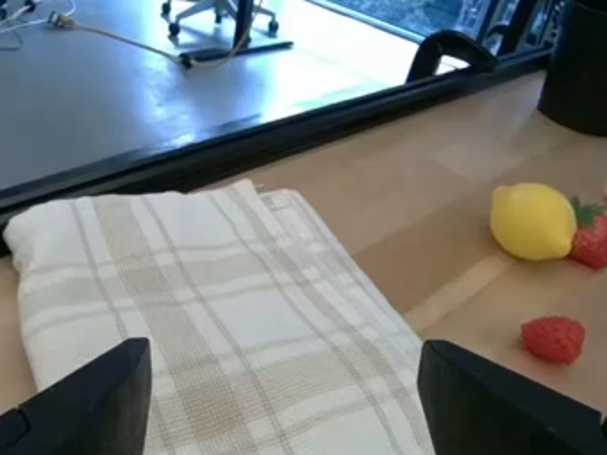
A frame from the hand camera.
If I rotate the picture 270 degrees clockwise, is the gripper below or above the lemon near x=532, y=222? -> below
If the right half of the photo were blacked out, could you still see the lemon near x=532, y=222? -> no
